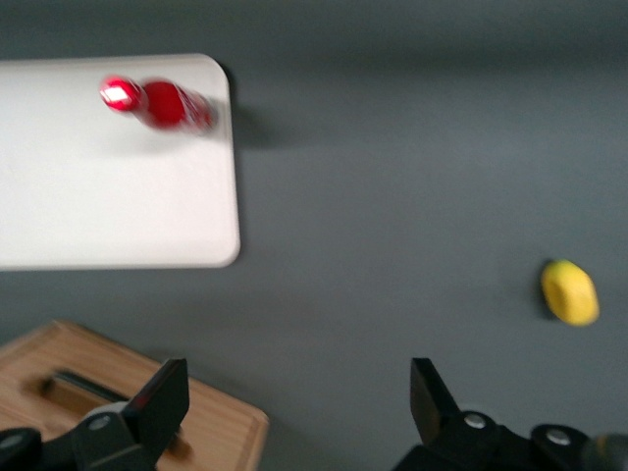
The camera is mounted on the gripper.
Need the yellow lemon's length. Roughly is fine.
85 millimeters.
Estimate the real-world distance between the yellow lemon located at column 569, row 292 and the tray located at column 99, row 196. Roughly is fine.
~613 millimeters
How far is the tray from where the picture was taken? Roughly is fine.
497 millimeters or so.
